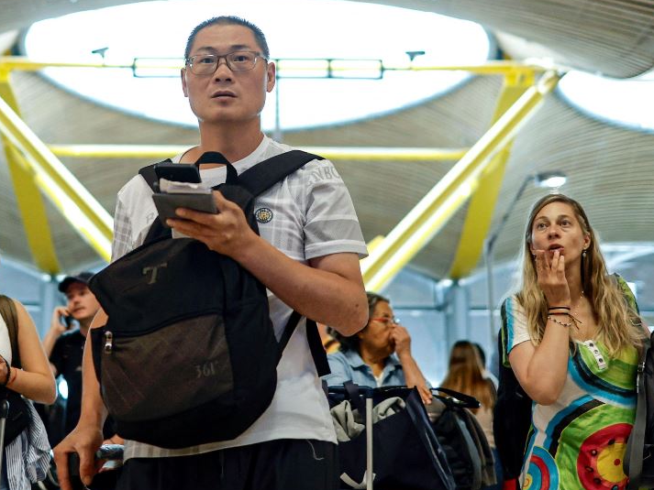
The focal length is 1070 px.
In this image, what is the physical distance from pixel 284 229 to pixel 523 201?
26.4m

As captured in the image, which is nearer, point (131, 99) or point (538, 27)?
point (538, 27)

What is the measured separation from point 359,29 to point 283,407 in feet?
68.8

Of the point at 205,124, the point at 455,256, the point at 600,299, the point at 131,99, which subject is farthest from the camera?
the point at 455,256

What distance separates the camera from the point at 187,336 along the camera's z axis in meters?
2.06

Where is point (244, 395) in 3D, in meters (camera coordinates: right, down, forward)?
(-0.16, 0.29, 2.04)

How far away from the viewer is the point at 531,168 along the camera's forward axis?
85.7 feet

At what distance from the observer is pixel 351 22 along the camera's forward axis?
73.1 feet

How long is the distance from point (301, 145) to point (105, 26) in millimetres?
7358

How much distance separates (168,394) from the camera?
2.04 m

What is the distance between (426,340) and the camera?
31.7 m

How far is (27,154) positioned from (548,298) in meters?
19.4

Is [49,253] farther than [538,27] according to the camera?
Yes

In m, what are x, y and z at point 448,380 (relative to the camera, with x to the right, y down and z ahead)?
(1.04, 1.16, 9.24)

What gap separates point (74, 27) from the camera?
21.6 meters

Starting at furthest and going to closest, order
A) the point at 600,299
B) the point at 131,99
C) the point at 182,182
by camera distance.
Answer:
the point at 131,99 > the point at 600,299 > the point at 182,182

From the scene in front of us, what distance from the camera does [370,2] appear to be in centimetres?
1705

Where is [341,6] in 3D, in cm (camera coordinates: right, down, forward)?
(30, -484, 2173)

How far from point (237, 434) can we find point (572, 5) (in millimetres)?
14531

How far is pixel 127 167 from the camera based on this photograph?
28.5m

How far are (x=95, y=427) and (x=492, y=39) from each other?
20.1 m

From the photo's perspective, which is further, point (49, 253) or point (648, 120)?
point (49, 253)

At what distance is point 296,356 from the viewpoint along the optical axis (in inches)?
87.8
